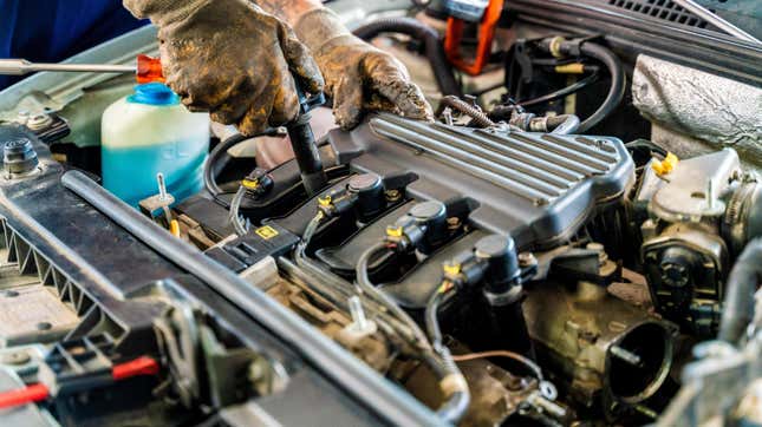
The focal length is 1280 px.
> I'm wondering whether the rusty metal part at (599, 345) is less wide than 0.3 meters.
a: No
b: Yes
b: Yes
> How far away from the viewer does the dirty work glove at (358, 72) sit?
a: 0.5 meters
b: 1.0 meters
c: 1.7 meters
c: 1.7 meters
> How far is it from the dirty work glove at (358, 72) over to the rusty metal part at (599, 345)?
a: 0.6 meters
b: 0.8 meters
a: 0.6 meters
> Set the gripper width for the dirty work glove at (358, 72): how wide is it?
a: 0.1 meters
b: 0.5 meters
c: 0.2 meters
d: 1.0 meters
a: 0.1 meters
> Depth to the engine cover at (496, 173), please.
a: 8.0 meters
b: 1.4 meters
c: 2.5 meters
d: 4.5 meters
b: 1.4 meters
